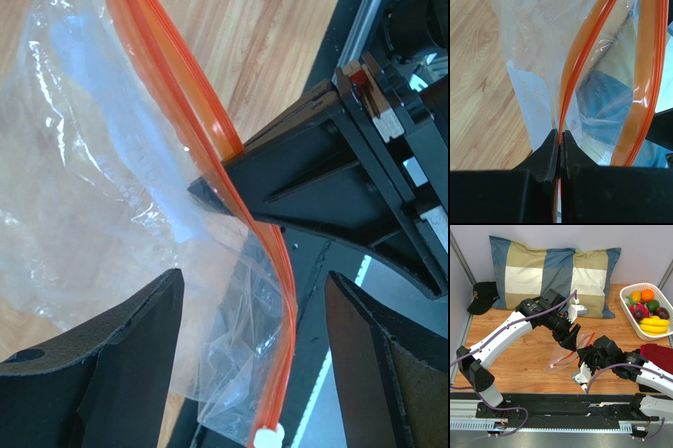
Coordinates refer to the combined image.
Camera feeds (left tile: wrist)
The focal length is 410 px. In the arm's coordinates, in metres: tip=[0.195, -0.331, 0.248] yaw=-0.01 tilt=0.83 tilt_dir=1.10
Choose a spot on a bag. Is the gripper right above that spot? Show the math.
Bag: at (39, 205)
Spot straight below the gripper: (138, 211)
Error right in the picture: about -0.079 m
Error up in the picture: about 0.009 m
Picture right, in the arm's axes = (cos(yaw), sin(yaw)) = (cos(-0.01), sin(-0.01)) = (1.000, -0.010)
Picture up, in the arm's axes = (-sin(yaw), cos(yaw)) = (0.010, 1.000)
Move = error right * picture right + error up * picture up = -0.079 * (1.000, -0.010) + 0.009 * (0.010, 1.000) = (-0.079, 0.010) m
New position = tip + move = (0.195, -0.331) + (-0.079, 0.010) = (0.116, -0.321) m
Distance to move = sqrt((-0.079)^2 + 0.010^2) = 0.080 m
Lined up (within 0.02 m)? 0.080 >= 0.02, so no
